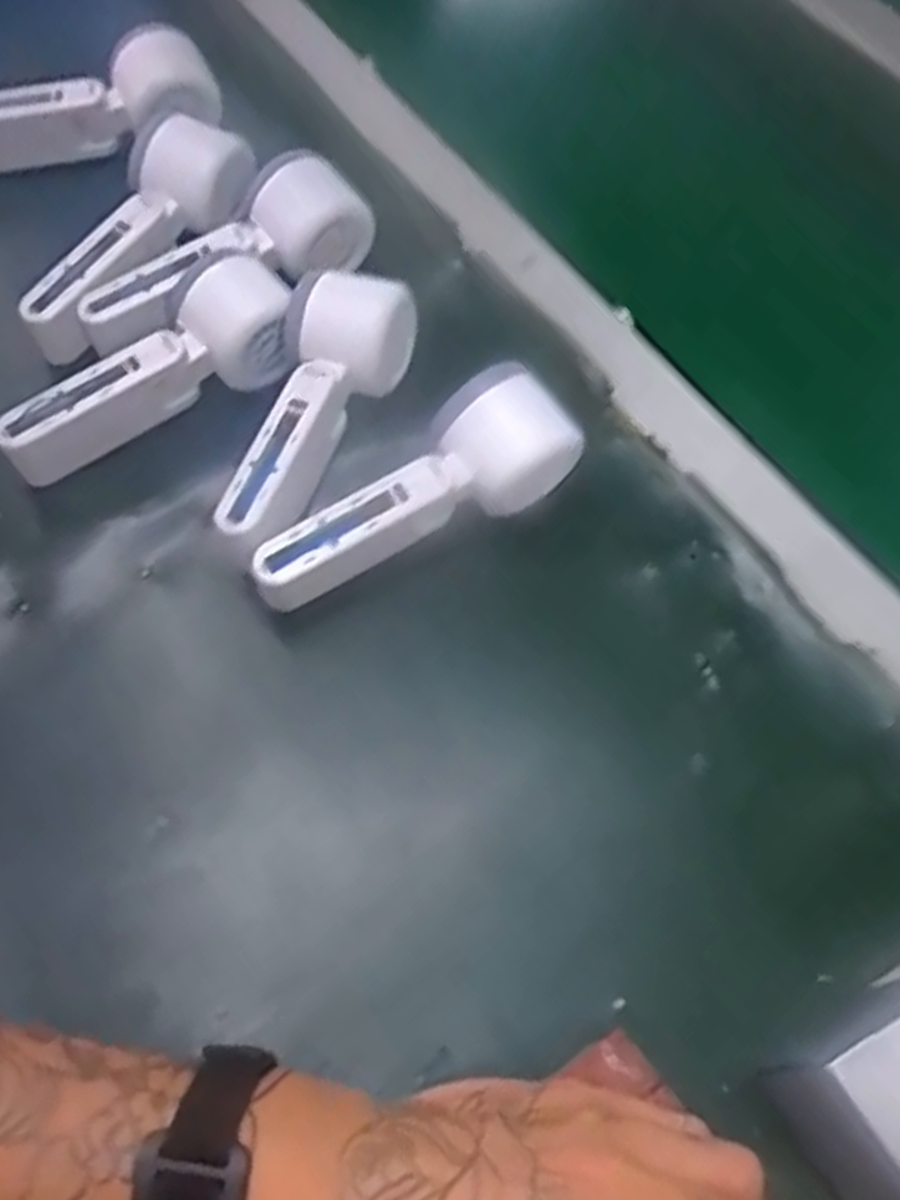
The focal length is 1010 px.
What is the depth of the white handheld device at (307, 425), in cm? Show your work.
Edge pixels: (346, 271), (241, 562)
True span ≈ 15.2 cm
Span in the image = √((346 - 241)² + (562 - 271)²) = 309 px
Depth = focal length × true span / span in the image = 1010 × 15.2 / 309 = 49.7 cm
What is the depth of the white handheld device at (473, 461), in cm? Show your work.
Edge pixels: (274, 611), (551, 394)
True span ≈ 16.6 cm
Span in the image = √((551 - 274)² + (611 - 394)²) = 352 px
Depth = focal length × true span / span in the image = 1010 × 16.6 / 352 = 47.6 cm
